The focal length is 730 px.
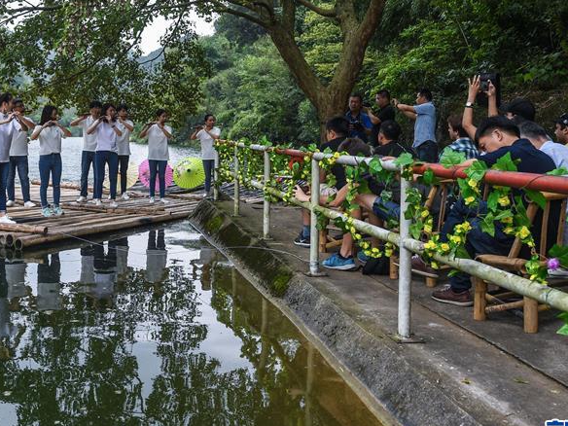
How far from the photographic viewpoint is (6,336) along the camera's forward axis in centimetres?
514

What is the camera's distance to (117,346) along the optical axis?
4.93 m

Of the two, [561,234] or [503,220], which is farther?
[561,234]

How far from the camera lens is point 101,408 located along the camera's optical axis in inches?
152

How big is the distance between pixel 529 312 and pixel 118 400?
2.42 m

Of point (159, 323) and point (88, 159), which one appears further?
point (88, 159)

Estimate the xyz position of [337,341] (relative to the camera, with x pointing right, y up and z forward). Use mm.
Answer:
(360, -862, 4865)

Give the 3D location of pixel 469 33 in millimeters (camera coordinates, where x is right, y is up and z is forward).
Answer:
(3957, 3837, 15692)

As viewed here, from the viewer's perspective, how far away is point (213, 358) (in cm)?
476

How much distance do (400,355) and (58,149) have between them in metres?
7.93

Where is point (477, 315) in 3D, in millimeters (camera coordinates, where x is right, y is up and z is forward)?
(1215, -647, 4614)

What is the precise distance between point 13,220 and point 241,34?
40786 millimetres

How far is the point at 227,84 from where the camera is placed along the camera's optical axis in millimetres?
45492

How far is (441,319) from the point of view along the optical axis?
4.69 meters

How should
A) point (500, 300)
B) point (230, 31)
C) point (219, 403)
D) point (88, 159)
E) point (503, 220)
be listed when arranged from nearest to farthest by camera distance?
point (503, 220)
point (219, 403)
point (500, 300)
point (88, 159)
point (230, 31)

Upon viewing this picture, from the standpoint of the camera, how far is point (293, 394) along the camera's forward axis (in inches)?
165

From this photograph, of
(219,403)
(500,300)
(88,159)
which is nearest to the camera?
(219,403)

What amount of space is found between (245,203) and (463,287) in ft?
21.3

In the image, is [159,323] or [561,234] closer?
[561,234]

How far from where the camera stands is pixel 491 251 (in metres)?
4.67

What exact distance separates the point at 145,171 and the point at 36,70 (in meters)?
4.86

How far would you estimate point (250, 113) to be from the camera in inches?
1270

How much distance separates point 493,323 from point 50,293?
3931 millimetres
